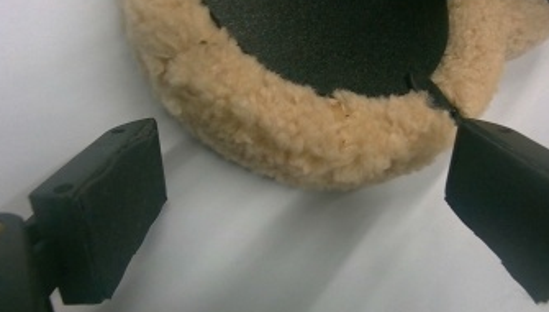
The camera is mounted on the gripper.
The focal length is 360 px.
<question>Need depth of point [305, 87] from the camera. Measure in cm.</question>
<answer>10</answer>
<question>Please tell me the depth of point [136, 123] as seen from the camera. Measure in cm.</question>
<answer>9</answer>
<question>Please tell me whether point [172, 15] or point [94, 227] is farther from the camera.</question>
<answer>point [172, 15]</answer>
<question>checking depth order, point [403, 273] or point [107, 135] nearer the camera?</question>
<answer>point [107, 135]</answer>
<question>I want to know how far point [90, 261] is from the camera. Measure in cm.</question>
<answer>7</answer>
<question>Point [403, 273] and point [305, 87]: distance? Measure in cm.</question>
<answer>7</answer>
